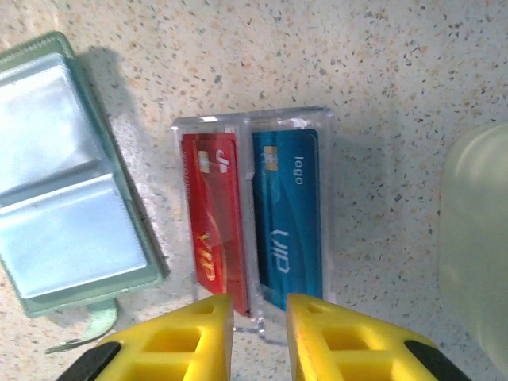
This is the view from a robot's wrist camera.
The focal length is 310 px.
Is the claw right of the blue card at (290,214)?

no

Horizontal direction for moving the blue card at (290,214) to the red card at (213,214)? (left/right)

left

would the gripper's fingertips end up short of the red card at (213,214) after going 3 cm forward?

yes

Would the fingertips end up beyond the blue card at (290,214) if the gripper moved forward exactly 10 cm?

yes

